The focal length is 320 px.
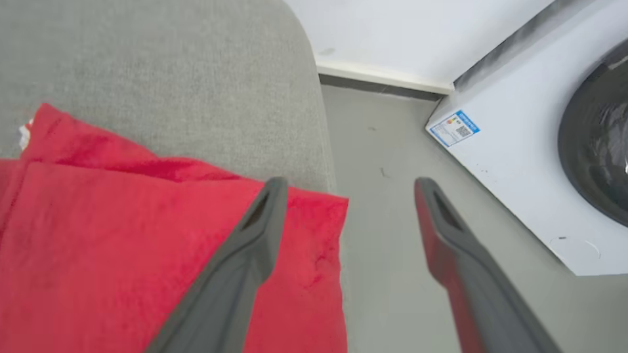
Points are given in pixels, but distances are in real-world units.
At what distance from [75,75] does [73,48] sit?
0.019 metres

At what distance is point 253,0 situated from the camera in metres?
0.283

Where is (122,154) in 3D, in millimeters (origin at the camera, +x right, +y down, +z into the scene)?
(-109, -13, 191)

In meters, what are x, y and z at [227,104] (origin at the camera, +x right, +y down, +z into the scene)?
(-0.064, -0.053, 0.240)

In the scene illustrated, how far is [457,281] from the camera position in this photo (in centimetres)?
7.3

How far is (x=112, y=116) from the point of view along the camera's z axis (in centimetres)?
20.6

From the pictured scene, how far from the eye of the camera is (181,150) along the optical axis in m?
0.216

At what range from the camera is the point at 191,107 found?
0.748ft

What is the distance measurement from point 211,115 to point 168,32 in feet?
0.230

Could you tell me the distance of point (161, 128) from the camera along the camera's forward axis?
215 mm

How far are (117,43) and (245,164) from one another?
115mm

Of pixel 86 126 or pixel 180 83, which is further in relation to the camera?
pixel 180 83

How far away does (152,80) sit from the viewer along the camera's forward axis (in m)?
0.223

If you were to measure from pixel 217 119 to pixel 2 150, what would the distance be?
0.115m

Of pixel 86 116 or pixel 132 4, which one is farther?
pixel 132 4

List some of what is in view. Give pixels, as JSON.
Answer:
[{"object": "washing machine", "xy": [511, 151]}, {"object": "floor", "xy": [387, 302]}]

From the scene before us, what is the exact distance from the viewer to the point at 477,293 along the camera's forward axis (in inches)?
2.64

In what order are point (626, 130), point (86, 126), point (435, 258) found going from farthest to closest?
point (626, 130) → point (86, 126) → point (435, 258)
